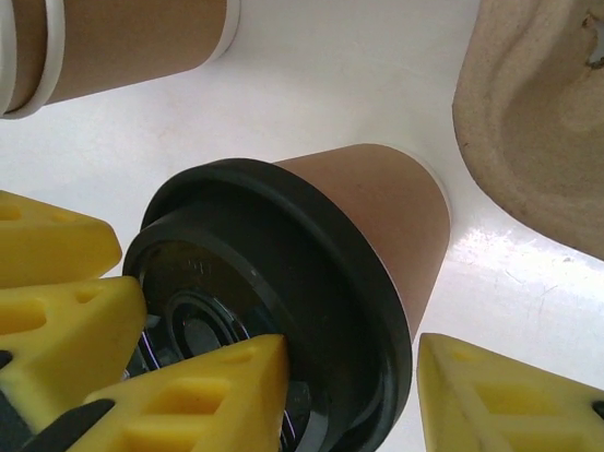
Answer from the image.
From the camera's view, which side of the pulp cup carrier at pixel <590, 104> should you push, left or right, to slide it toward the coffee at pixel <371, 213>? right
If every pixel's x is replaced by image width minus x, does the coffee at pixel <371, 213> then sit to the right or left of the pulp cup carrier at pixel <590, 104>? right
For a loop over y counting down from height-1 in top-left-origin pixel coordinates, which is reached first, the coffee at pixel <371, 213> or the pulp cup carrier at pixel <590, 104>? the coffee
